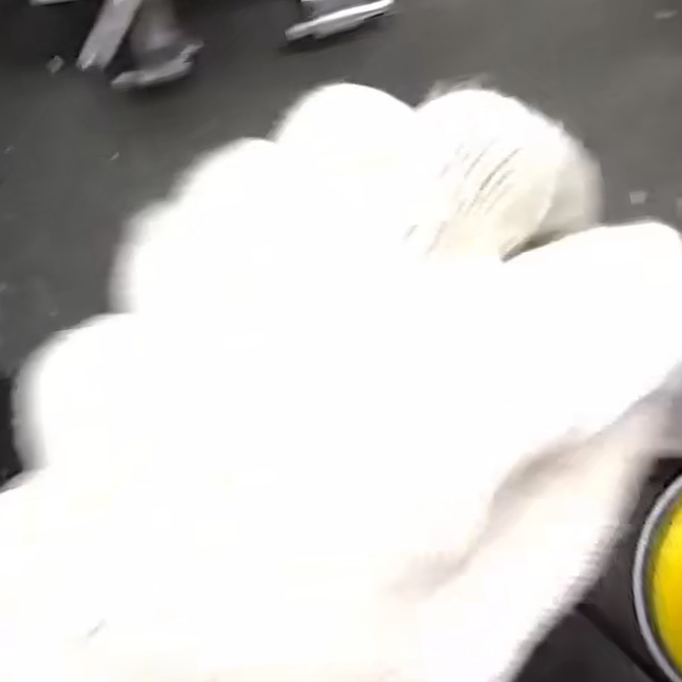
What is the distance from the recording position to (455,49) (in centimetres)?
28.6

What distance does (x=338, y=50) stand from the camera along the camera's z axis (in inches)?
11.27

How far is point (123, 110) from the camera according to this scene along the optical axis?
0.279 meters

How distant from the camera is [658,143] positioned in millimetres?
296

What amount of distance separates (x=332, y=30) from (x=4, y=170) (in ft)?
0.476

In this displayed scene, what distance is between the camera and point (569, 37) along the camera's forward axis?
289 mm

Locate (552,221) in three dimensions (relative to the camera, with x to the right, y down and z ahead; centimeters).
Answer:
(3.5, -2.2, 13.2)

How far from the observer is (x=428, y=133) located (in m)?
0.133

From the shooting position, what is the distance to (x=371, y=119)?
13.7cm

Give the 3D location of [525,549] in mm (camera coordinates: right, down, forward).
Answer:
(29, 32, 141)

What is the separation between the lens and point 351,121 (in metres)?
0.138

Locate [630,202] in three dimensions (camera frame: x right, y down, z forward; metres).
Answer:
(0.108, -0.056, 0.299)

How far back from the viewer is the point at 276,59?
0.284m

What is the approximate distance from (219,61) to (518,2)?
0.120 meters
